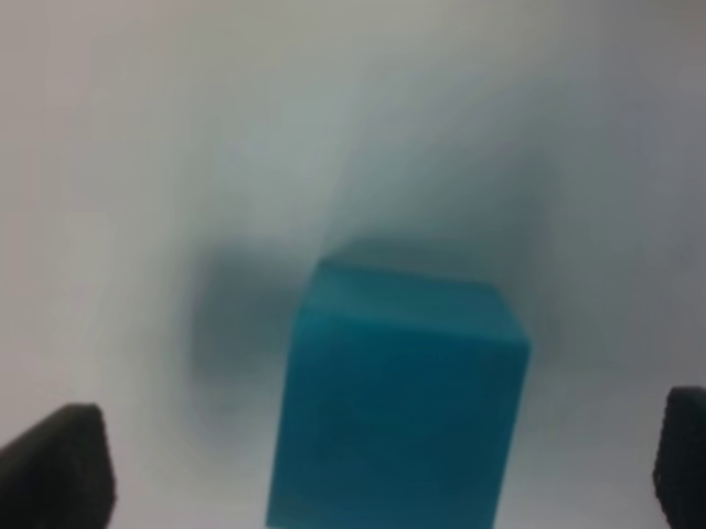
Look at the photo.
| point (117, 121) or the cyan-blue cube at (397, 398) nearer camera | The cyan-blue cube at (397, 398). |
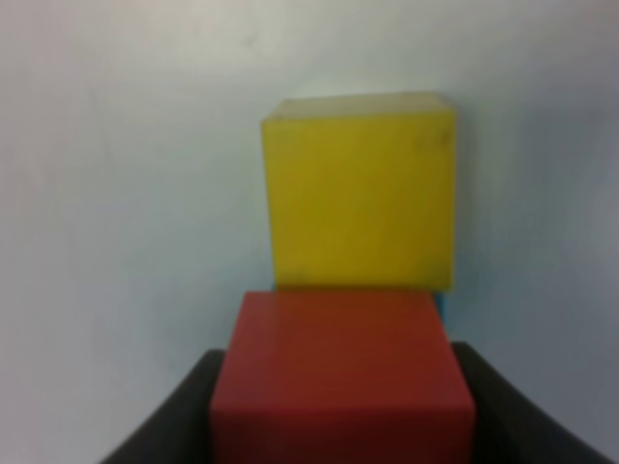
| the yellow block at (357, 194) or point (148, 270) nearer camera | The yellow block at (357, 194). |
